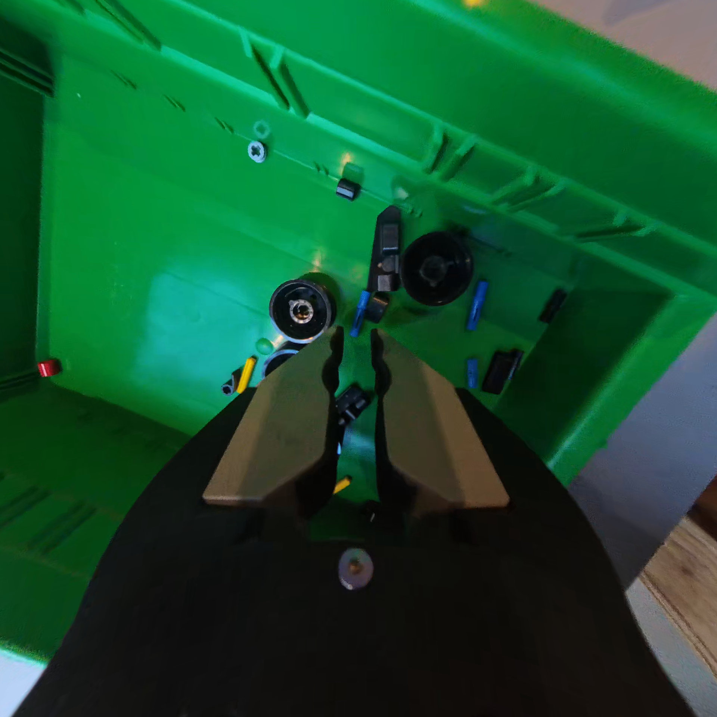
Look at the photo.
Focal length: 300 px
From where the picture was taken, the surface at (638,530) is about 7.4 inches away.
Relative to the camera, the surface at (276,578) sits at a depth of 1.9 inches.
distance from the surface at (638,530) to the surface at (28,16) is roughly 14.9 inches
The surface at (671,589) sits 19.0 inches from the camera.
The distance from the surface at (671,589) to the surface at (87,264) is 33.0 inches.
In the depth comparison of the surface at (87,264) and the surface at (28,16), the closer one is the surface at (28,16).
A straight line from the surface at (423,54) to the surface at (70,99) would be 7.1 inches long.
